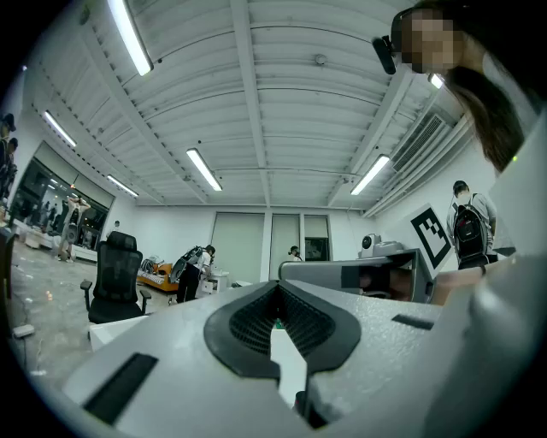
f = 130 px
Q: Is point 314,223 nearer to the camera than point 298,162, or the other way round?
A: Point 298,162
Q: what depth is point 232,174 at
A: ~2.77 m
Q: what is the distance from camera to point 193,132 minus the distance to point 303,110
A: ~0.27 m
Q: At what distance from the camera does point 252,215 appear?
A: ~3.89 m
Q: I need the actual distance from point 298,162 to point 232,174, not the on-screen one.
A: ~1.49 m
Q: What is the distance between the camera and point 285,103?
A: ~1.37 m
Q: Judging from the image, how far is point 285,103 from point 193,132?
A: ~1.55 m
